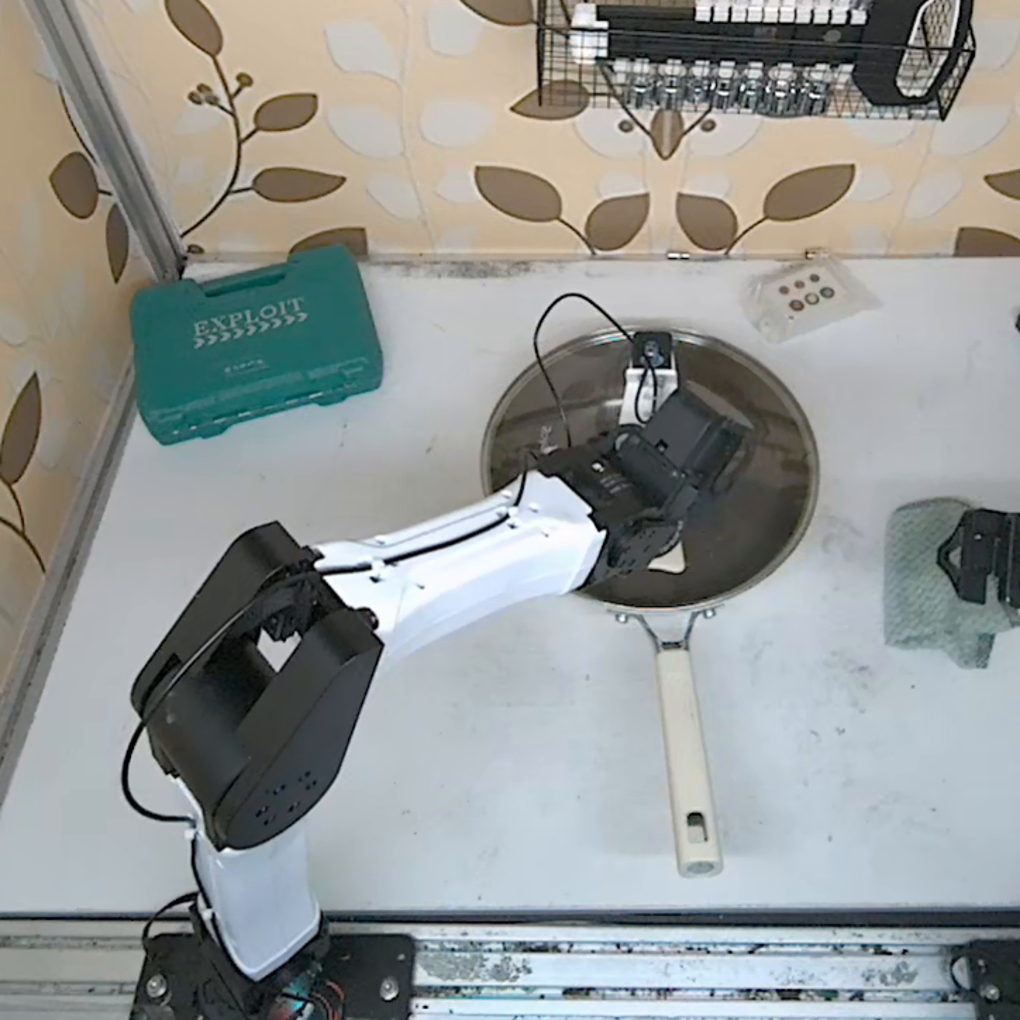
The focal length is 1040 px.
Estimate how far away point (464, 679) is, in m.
0.90
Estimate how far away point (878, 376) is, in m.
1.13
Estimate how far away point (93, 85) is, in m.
1.06
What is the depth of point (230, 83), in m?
1.09
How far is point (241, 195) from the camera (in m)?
1.20
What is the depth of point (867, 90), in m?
0.90
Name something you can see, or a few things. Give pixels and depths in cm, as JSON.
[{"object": "green microfibre cloth", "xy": [924, 606], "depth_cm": 92.8}, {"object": "green plastic tool case", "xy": [227, 345], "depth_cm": 108.5}, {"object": "brown frying pan cream handle", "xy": [700, 854], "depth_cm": 70.2}, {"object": "black socket set holder", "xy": [903, 35], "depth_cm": 85.0}]
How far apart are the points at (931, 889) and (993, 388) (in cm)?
51.5
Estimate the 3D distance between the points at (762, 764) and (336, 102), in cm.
77.0
